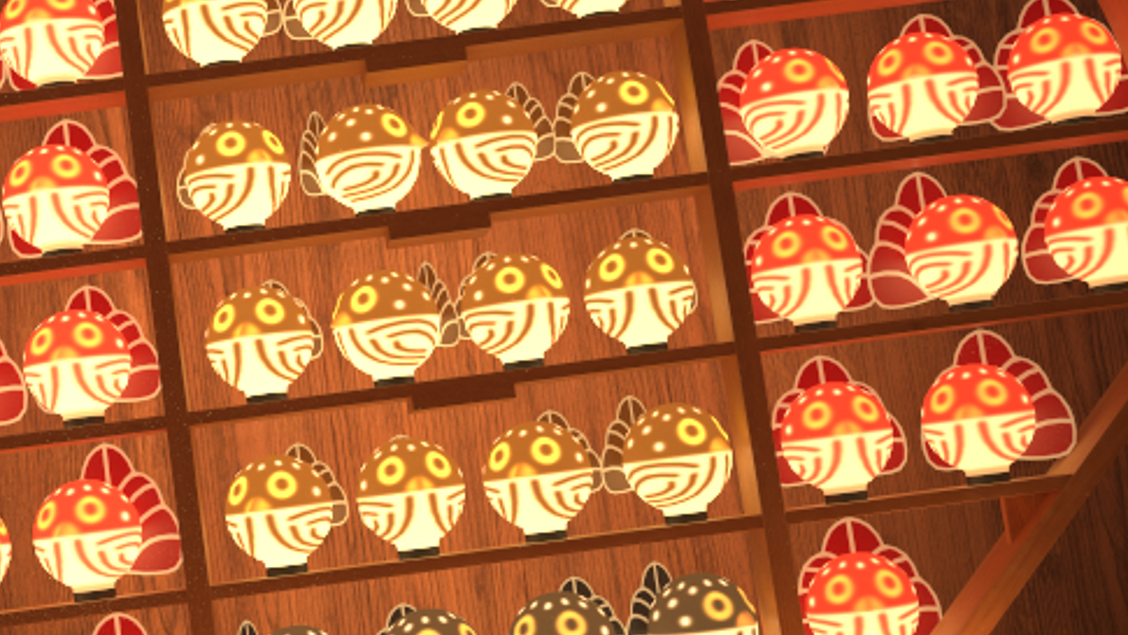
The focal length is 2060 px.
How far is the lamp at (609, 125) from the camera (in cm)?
270.0
